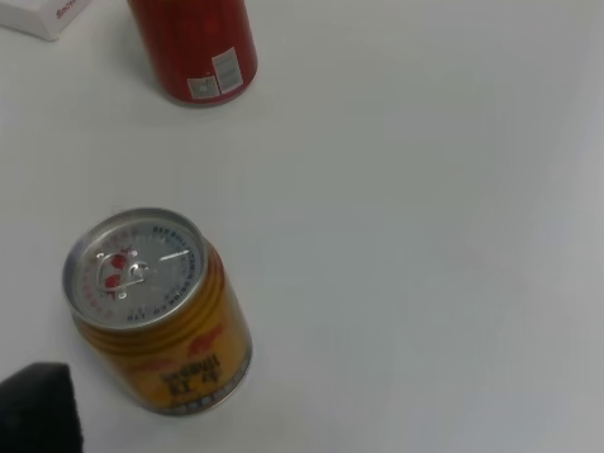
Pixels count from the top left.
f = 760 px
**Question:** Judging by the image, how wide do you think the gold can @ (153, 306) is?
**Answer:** About 6.1cm across.

